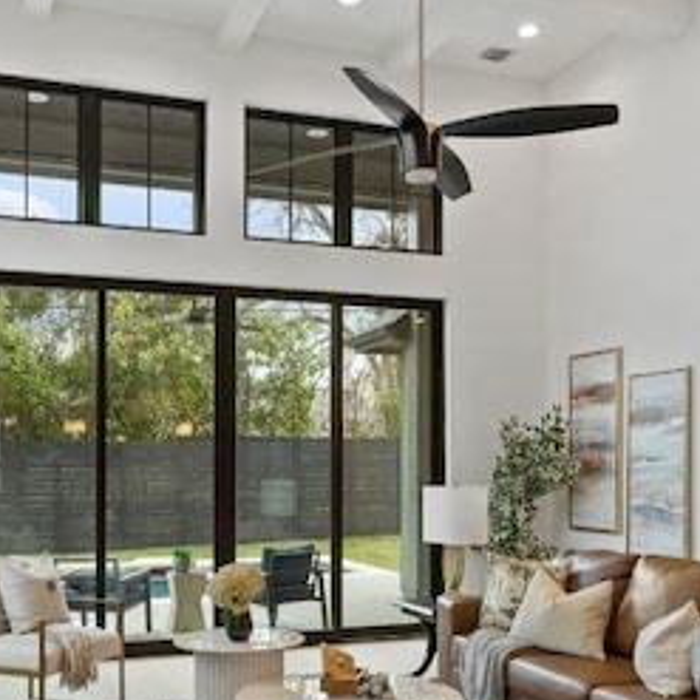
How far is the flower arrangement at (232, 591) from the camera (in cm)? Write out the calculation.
Edge pixels: (208, 587), (264, 587)
Physical size ≈ 25.6 cm
Size in pixels = 264 - 208 = 56 px
Focal length ≈ 940 px
Distance = focal length × physical size / size in pixels = 940 × 25.6 / 56 = 429.7 cm
